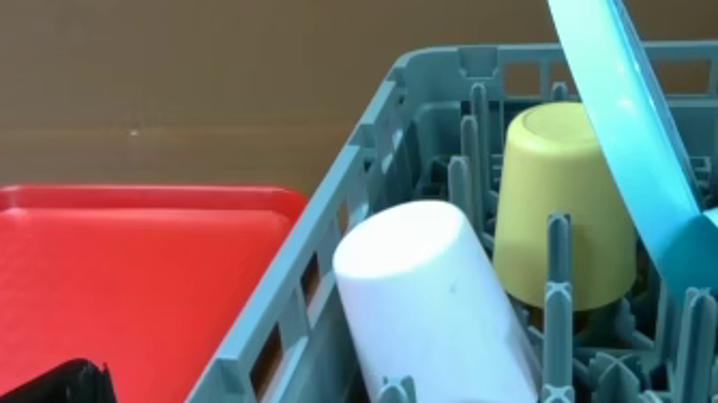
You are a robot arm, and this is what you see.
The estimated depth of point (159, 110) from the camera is 70.5 centimetres.
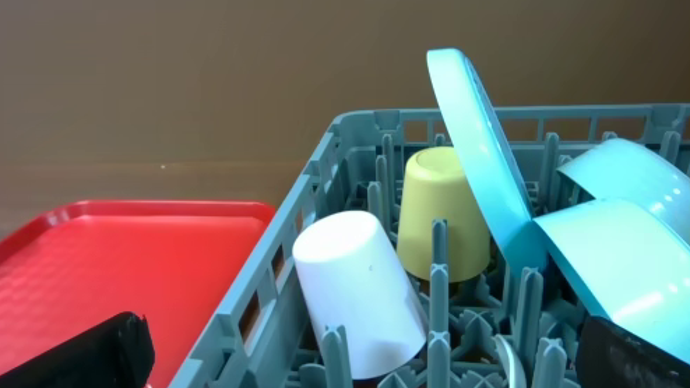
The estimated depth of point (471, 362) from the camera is 30.7 centimetres.
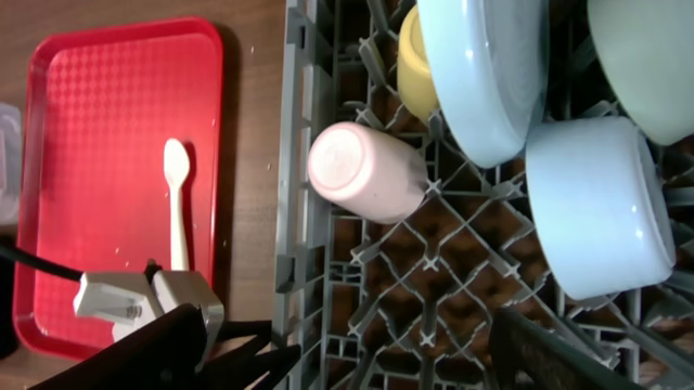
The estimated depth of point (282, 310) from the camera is 26.3 centimetres.
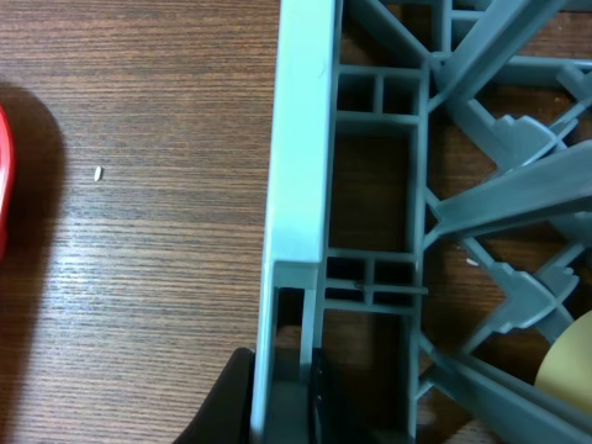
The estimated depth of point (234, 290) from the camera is 16.2 centimetres.
